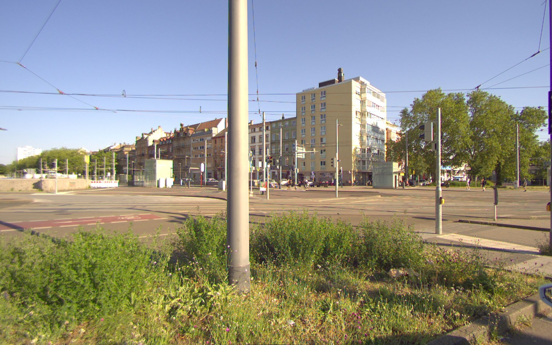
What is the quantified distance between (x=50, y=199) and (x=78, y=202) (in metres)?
3.11

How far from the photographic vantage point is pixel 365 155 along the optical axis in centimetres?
6593

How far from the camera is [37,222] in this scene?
30.5 ft

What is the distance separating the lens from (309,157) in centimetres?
7024

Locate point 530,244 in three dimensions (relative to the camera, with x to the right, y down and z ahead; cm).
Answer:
(555, 148, 624)

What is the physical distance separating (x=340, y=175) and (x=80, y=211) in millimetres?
57149

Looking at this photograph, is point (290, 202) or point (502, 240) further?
point (290, 202)

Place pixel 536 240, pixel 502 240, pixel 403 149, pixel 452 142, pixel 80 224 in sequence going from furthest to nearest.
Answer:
pixel 403 149
pixel 452 142
pixel 80 224
pixel 502 240
pixel 536 240

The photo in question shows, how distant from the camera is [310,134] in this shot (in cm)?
7003

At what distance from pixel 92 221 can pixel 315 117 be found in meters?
63.3

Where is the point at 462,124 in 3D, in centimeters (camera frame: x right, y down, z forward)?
(3604, -936, 5530)

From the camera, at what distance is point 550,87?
550 centimetres

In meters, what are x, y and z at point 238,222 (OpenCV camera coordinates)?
(-1.30, 1.52, 9.34)

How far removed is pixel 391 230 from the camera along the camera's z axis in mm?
8552

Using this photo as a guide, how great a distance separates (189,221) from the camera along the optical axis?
9646 mm

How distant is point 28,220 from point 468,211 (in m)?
17.4

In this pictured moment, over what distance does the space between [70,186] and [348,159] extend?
165 ft

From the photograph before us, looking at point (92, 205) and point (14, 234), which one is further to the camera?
point (92, 205)

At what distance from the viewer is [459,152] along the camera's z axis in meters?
59.5

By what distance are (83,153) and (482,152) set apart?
226ft

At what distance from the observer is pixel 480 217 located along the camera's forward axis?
1029cm

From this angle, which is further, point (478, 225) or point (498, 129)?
point (498, 129)

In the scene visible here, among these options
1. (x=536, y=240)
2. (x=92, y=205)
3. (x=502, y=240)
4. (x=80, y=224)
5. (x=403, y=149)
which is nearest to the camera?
(x=536, y=240)
